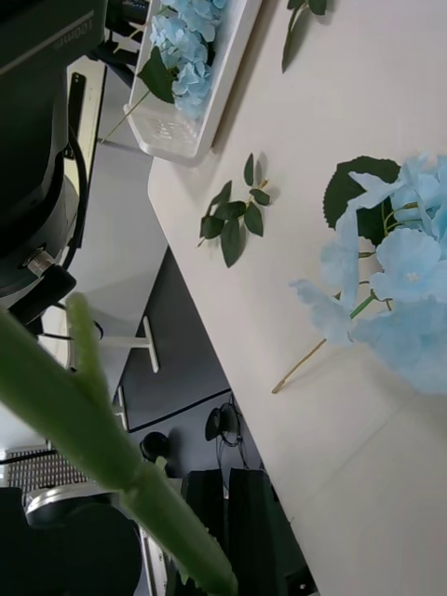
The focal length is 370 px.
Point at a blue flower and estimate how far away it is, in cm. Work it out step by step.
Location: (412, 265)
Edge pixels: (408, 229), (408, 301)
Apparent size = 301 − 229 = 72 px
Actual size ≈ 3.9 cm
Depth = focal length × actual size ÷ apparent size = 370 × 3.9 ÷ 72 = 20.0 cm
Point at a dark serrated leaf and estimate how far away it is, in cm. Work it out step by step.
Location: (230, 238)
Edge pixels: (230, 219), (230, 265)
Apparent size = 265 − 219 = 46 px
Actual size ≈ 6.9 cm
Depth = focal length × actual size ÷ apparent size = 370 × 6.9 ÷ 46 = 55.5 cm
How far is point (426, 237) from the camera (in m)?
0.193
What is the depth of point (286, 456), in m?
0.415
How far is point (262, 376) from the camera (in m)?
0.467
